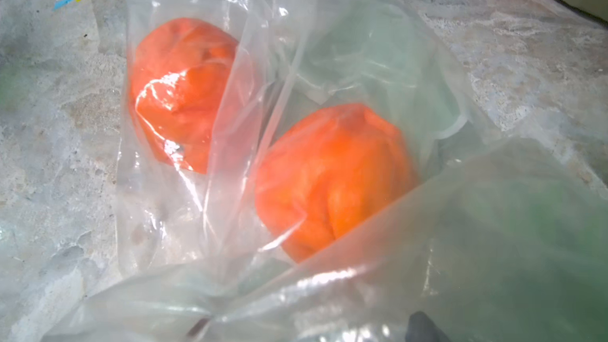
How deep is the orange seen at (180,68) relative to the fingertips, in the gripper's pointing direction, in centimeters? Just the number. 10.2
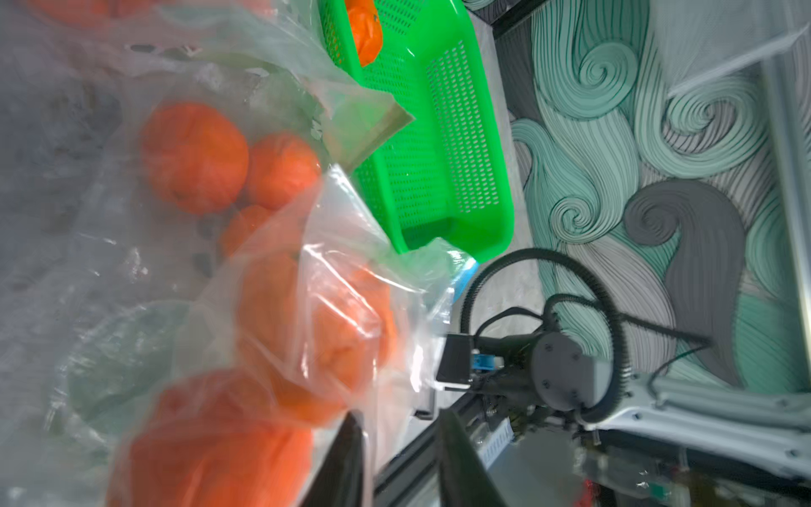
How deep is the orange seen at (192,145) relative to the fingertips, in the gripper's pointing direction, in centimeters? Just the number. 15.6
